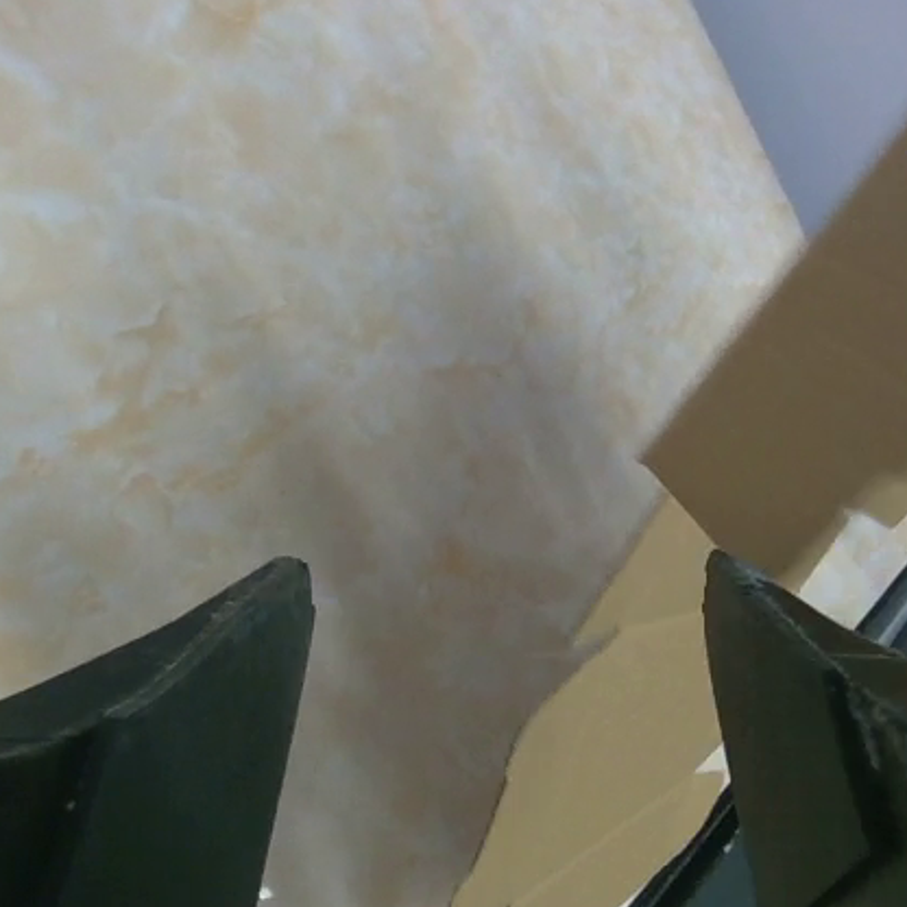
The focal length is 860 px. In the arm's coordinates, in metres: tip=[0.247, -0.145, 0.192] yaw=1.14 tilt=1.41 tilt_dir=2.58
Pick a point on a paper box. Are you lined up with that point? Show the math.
Paper box: pixel (851, 393)
Going straight down, the gripper lands at: (157, 728)
Gap right in the image ≈ 0.035 m
Gap up in the image ≈ 0.026 m
Image right, in the arm's axes = (cos(yaw), sin(yaw)) = (cos(1.14), sin(1.14)) = (0.418, 0.909)
Image up, in the arm's axes = (-sin(yaw), cos(yaw)) = (-0.909, 0.418)
Move = gap right × image right + gap up × image up = 0.035 × (0.418, 0.909) + 0.026 × (-0.909, 0.418) = (-0.009, 0.043) m
Goal = tip + move = (0.247, -0.145) + (-0.009, 0.043) = (0.238, -0.102) m
Distance to move = √((-0.009)² + 0.043²) = 0.044 m
Lined up (within 0.02 m)? 0.044 ≥ 0.02, so no
